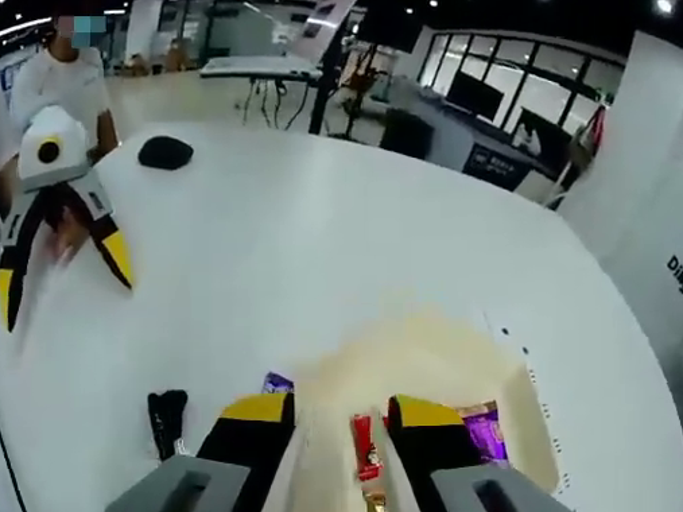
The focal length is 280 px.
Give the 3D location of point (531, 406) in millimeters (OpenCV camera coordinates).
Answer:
(161, 124, 175)

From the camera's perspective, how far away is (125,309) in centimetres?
18.3

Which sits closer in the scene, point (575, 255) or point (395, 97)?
point (575, 255)

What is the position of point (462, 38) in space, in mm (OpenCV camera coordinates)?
(2376, -4279, 3988)

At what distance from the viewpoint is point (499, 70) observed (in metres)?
3.364

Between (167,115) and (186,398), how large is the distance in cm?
336.7

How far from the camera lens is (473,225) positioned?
1.481 feet

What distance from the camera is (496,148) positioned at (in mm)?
1762

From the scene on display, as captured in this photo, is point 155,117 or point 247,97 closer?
point 155,117

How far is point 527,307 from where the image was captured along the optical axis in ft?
1.060

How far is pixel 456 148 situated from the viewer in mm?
1977

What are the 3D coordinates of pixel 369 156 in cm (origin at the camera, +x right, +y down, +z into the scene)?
(5.9, -20.4, 56.0)

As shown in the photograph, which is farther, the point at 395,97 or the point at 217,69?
the point at 395,97

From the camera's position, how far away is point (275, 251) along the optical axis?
28.1 centimetres

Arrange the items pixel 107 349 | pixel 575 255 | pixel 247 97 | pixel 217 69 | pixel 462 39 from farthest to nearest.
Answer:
pixel 462 39 → pixel 247 97 → pixel 575 255 → pixel 217 69 → pixel 107 349

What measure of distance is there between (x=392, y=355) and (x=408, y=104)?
319.7cm

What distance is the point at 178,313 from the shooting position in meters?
0.198

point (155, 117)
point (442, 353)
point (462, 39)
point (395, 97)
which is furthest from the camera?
point (462, 39)

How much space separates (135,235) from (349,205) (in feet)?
0.894

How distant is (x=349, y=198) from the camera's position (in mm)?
400

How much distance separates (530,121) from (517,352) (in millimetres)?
3532

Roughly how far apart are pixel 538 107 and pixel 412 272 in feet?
13.312

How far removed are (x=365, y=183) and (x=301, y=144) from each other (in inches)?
6.60
